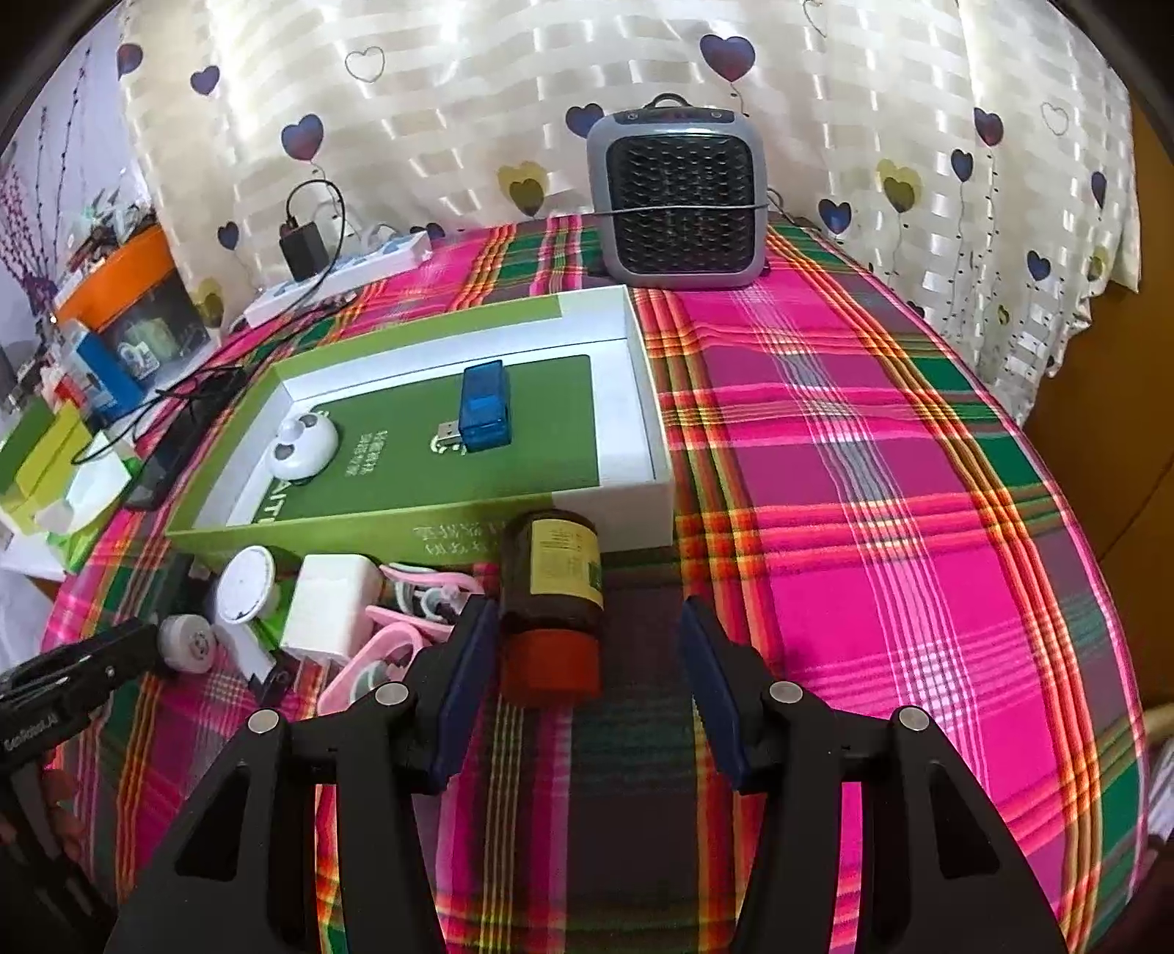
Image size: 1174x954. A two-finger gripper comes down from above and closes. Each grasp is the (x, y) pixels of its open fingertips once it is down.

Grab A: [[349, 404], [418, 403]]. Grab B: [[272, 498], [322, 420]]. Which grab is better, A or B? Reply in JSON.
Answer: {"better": "B", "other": "misses"}

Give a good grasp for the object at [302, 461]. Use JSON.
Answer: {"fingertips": [[260, 474], [364, 439]]}

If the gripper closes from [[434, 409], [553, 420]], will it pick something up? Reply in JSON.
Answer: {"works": true}

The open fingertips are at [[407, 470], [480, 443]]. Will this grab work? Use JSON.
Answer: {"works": false, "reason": "finger_hits_object"}

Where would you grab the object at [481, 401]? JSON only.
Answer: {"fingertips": [[448, 420], [532, 403]]}

